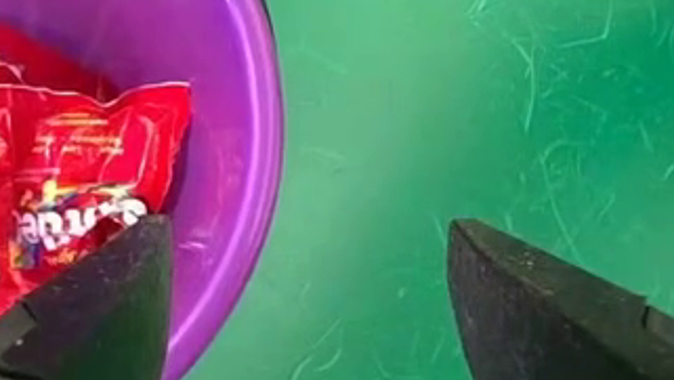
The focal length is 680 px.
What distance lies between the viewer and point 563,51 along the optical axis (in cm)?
36.7

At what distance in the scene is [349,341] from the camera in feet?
1.02

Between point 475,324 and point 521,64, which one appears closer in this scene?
point 475,324

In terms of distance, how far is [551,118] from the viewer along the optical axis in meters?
0.36

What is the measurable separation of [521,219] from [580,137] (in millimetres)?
57

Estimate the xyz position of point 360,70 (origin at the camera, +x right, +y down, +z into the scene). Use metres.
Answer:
(0.010, -0.057, 0.325)

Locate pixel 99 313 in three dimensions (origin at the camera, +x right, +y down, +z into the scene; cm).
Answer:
(-2.5, 1.3, 7.0)

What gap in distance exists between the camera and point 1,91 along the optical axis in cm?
21.0

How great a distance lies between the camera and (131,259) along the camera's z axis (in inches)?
3.39

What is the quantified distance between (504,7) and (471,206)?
0.347ft

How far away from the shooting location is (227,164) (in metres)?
0.18

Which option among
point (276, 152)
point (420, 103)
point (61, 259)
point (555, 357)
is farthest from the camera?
point (420, 103)

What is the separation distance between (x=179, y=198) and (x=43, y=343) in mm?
144

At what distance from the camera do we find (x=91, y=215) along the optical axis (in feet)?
0.67

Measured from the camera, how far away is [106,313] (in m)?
0.07

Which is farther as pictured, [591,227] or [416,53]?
[591,227]

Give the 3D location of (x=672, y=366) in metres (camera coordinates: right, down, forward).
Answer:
(0.030, 0.016, 0.068)

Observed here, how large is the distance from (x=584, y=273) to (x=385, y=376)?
0.782 ft

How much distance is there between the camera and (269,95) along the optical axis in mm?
166

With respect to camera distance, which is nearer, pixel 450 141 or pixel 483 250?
pixel 483 250

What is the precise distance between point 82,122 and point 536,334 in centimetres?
16.4

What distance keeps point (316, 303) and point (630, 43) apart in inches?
8.89

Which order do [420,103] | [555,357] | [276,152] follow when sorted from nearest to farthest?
[555,357]
[276,152]
[420,103]
